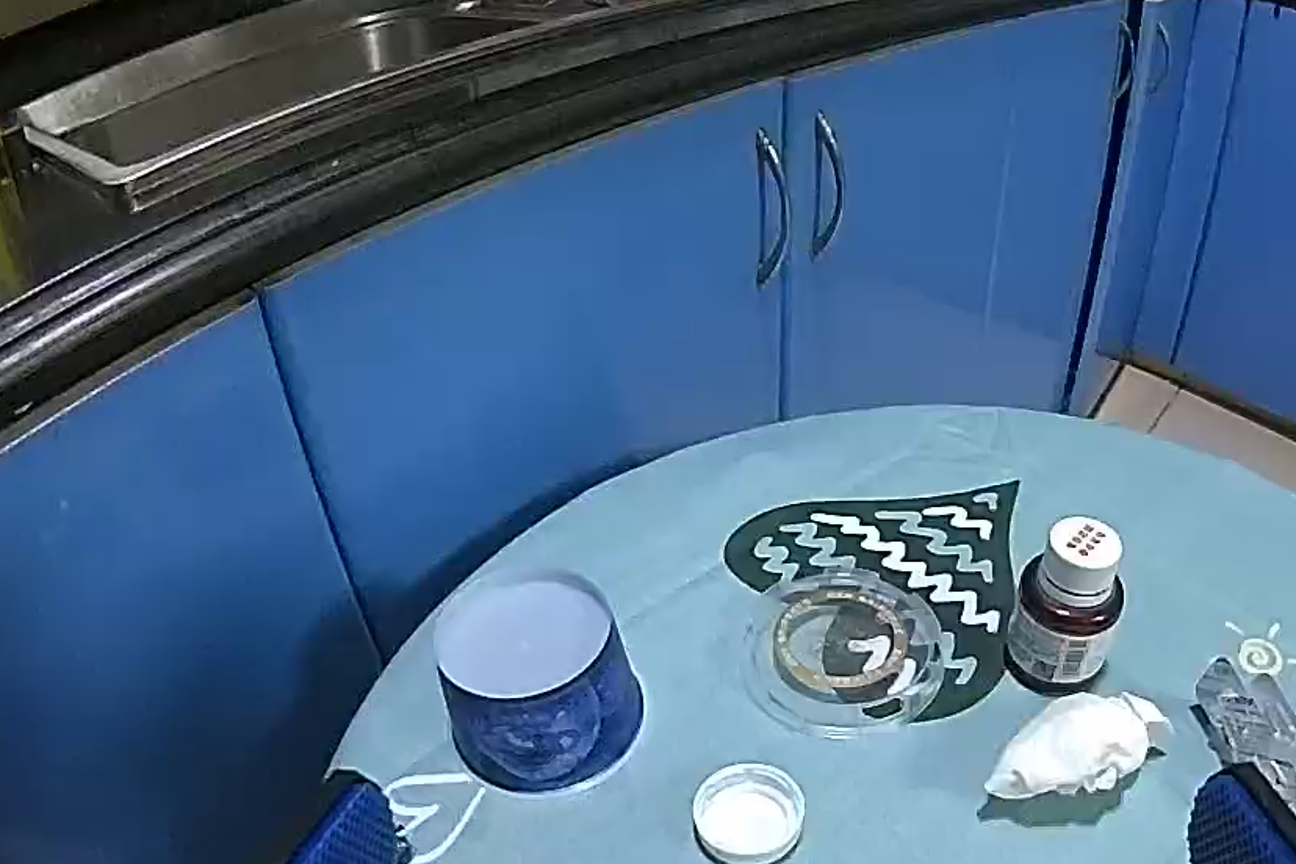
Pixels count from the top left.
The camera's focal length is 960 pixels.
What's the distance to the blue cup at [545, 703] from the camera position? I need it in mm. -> 331
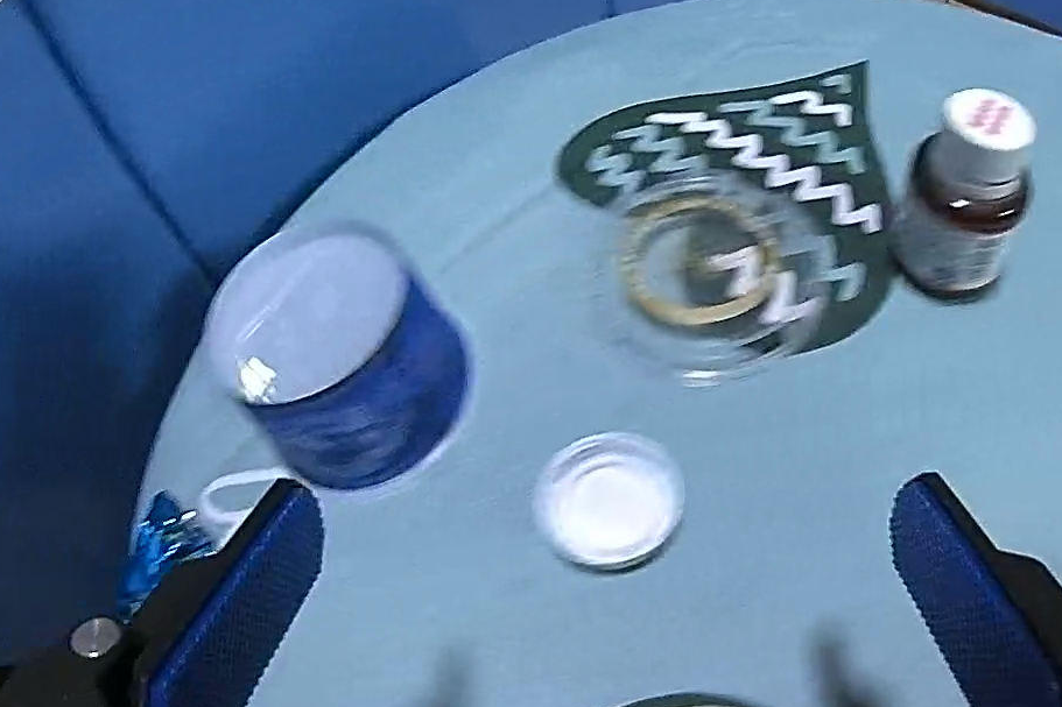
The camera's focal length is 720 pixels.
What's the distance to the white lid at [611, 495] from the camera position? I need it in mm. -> 208
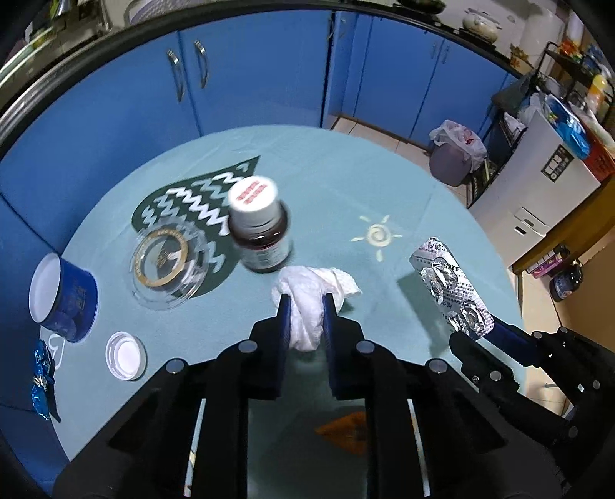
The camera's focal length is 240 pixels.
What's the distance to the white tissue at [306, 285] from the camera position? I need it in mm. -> 116
